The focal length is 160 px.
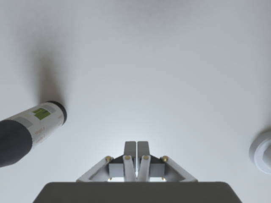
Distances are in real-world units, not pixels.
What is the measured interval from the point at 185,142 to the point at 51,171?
0.308m

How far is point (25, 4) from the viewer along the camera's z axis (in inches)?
11.57

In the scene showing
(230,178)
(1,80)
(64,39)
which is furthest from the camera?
(230,178)

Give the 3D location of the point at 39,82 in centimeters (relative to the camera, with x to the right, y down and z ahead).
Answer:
(-19.1, -3.8, 32.7)

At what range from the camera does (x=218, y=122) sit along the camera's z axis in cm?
33.6

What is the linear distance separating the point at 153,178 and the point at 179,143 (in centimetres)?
10.1

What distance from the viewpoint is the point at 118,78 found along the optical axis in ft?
1.052

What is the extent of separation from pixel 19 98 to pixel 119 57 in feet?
0.736

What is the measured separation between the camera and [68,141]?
14.03 inches

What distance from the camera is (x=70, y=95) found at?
331 millimetres

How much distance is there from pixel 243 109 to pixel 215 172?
0.494 ft

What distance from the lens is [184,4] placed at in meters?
0.286

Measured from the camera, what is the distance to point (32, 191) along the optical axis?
39.1 cm

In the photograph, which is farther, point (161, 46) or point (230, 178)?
point (230, 178)

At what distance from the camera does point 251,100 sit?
32.3 centimetres

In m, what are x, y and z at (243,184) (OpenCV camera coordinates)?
(0.242, 0.188, 0.369)

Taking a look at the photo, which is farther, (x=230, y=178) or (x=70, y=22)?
(x=230, y=178)
